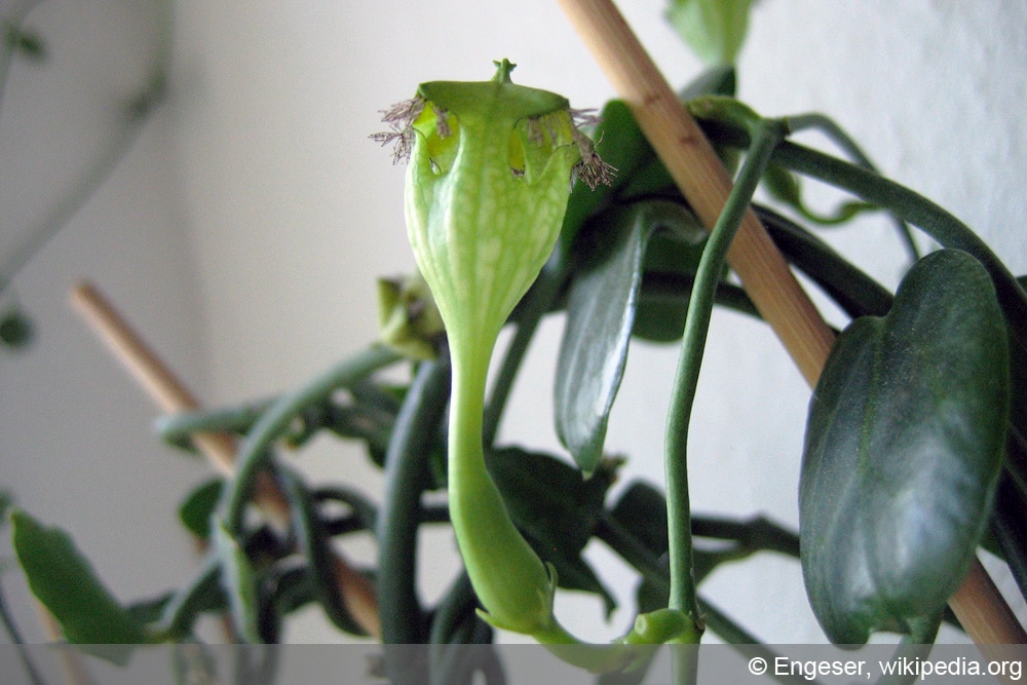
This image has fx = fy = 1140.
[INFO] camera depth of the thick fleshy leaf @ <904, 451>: 134 mm
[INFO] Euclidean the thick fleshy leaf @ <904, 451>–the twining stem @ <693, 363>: 27 mm
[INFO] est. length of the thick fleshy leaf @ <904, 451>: 48 mm
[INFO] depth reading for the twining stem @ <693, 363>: 137 mm
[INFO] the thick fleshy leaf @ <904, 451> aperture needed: 23 mm
